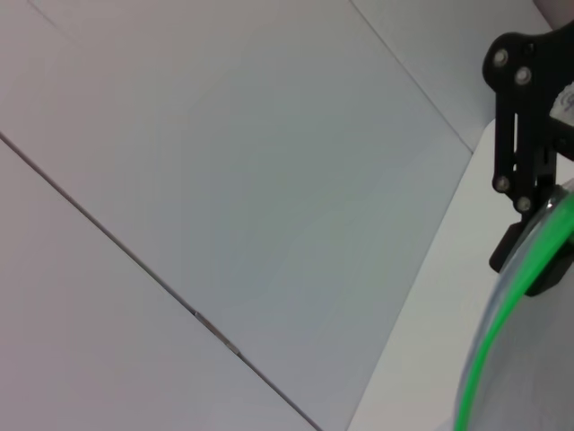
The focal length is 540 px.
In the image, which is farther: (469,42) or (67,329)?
(469,42)

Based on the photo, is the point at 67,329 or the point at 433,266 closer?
the point at 67,329

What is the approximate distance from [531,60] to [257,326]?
38.5 centimetres

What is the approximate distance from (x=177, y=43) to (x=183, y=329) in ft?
0.81

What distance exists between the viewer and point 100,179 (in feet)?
1.41

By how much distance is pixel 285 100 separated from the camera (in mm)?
538

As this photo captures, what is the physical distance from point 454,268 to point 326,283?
0.15m

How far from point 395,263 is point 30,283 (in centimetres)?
36.1

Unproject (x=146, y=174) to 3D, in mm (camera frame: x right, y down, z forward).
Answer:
(-110, -35, 449)

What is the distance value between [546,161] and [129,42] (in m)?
0.39

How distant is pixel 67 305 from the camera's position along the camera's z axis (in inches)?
15.81

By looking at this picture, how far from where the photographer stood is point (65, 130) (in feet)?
1.38

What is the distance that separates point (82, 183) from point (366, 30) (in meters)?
0.36

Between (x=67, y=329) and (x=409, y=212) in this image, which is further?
(x=409, y=212)

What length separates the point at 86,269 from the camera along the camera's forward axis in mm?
413

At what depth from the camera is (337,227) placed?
0.55m

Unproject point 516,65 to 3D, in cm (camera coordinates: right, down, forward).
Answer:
(5.8, -3.8, 13.7)

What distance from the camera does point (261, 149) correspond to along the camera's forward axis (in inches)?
20.23

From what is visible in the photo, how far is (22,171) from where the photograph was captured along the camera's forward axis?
401mm

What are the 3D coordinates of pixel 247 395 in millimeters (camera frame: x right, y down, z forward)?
(-29, 152, 469)

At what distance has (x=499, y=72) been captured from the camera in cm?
14.0
